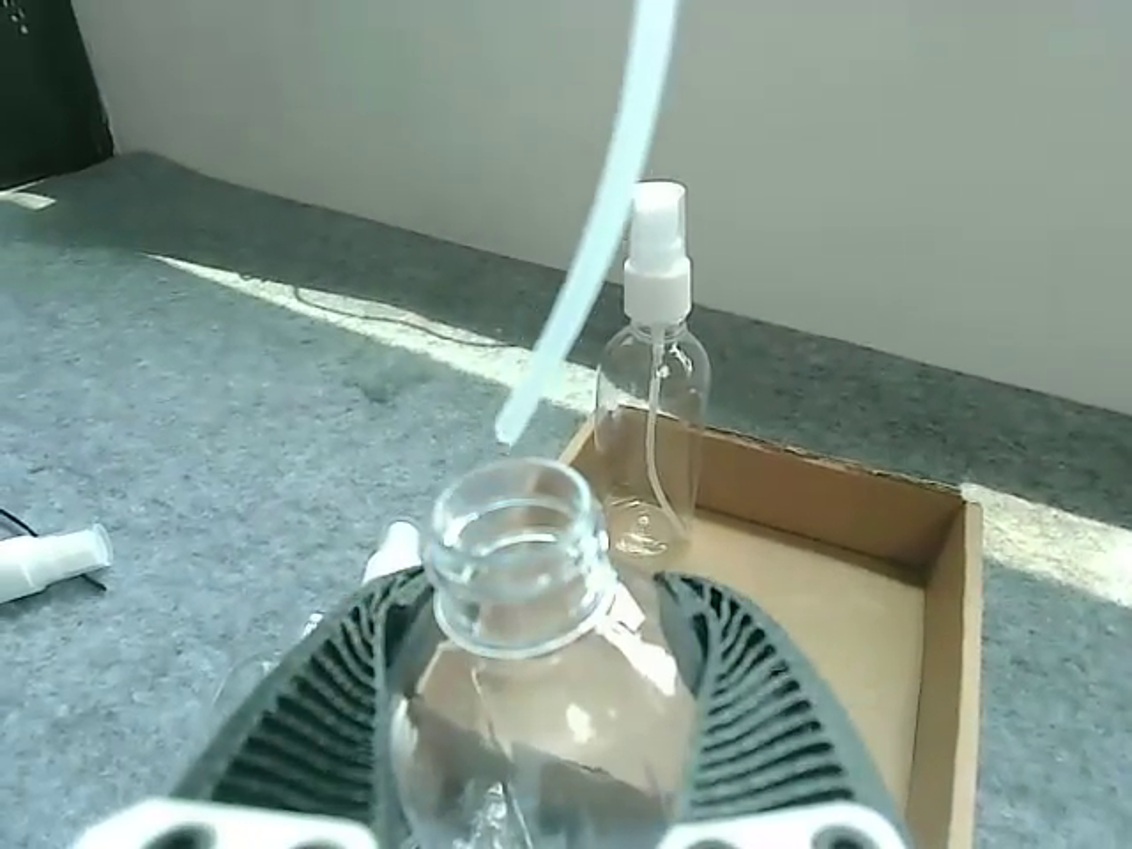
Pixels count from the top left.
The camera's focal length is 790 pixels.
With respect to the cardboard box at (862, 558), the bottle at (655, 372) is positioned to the left in the frame.
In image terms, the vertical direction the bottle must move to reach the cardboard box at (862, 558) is down.
